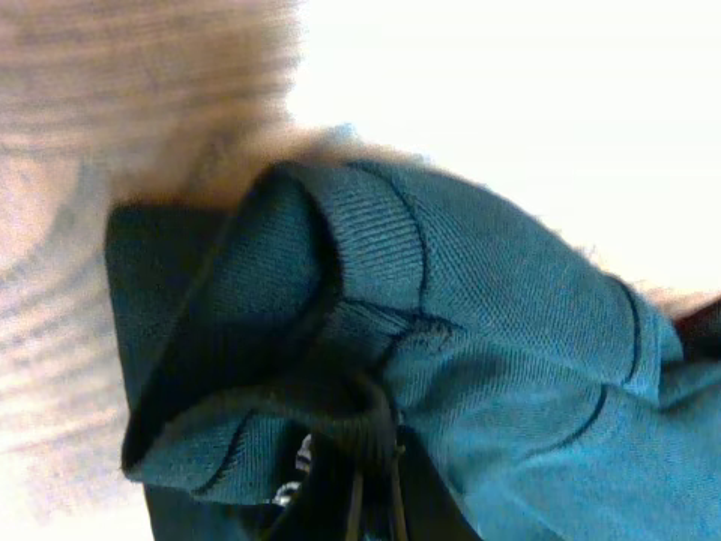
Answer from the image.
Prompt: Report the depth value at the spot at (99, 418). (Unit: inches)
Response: Roughly 6.2 inches

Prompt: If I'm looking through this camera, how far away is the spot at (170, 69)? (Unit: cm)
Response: Roughly 11.2 centimetres

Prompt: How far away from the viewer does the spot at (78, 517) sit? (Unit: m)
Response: Roughly 0.178 metres

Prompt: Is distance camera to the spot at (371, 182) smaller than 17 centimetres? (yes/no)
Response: Yes

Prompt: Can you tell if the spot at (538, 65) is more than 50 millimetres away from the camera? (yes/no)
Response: Yes

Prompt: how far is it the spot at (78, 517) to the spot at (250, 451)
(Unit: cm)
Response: Roughly 10.7 centimetres

